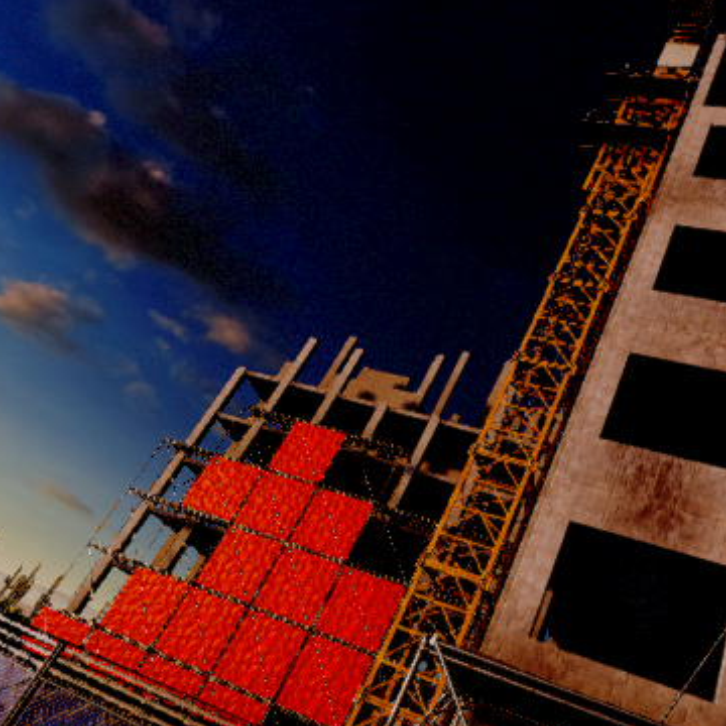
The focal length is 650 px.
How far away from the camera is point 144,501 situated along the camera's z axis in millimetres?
44930

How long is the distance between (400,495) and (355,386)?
46.7 ft

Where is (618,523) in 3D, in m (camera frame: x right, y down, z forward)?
(4.36, 2.73, 10.26)

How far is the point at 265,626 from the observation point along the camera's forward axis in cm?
3439

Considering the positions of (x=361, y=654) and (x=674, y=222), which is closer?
(x=674, y=222)

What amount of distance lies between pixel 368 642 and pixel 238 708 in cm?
715

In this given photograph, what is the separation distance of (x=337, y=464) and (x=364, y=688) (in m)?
25.9

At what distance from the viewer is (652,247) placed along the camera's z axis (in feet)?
46.8

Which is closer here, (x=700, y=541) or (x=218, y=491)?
(x=700, y=541)

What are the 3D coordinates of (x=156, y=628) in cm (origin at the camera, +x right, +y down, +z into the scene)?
(-1123, 1474, 3622)

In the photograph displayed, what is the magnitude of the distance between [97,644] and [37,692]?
108ft

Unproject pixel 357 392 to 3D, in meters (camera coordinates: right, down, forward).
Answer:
(-0.16, 2.49, 51.70)

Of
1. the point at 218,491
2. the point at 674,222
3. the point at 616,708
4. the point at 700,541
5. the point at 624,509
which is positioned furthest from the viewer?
the point at 218,491

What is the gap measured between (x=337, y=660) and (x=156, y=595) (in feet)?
38.8

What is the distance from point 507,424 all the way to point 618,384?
15229mm

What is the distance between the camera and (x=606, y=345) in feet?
42.1

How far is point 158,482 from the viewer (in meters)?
45.6

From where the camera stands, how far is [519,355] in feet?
90.3

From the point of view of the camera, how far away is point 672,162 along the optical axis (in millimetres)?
16199

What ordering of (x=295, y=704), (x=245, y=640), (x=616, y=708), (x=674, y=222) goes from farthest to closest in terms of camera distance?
(x=245, y=640) → (x=295, y=704) → (x=674, y=222) → (x=616, y=708)

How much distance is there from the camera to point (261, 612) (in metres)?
35.6

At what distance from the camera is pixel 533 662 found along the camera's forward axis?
30.2 ft

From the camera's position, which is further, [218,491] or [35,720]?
[218,491]
